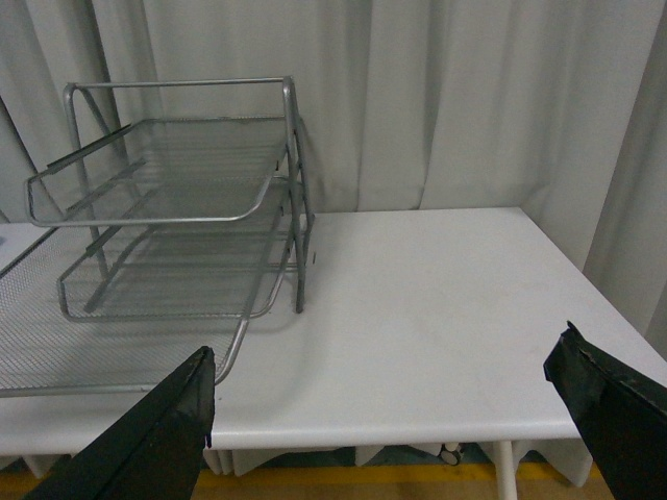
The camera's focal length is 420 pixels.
Q: Depth reading at the point at 349,335? Reply in plain English.
A: 495 mm.
Q: Depth reading at the point at 464,431? Reply in plain English.
A: 380 mm.
Q: Depth reading at the point at 523,64? Reply in plain English.
A: 628 mm.
